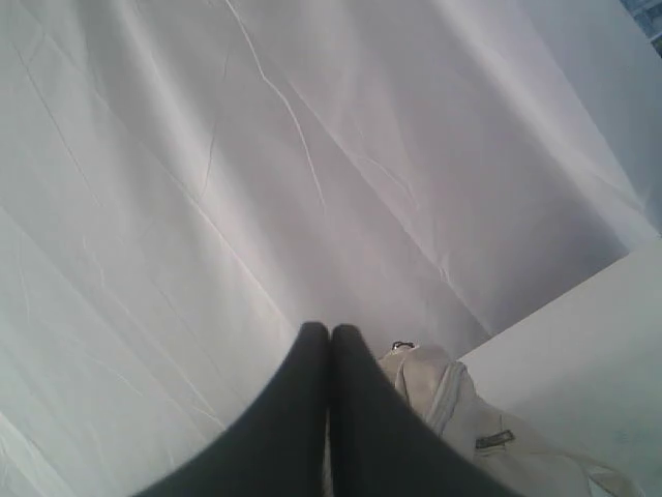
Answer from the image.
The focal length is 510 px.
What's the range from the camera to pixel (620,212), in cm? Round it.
77 centimetres
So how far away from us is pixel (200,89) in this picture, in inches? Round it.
32 inches
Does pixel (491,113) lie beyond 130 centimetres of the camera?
no
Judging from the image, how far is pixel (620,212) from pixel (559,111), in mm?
180 millimetres
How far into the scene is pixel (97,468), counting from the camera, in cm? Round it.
90 centimetres
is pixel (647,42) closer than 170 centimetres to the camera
yes
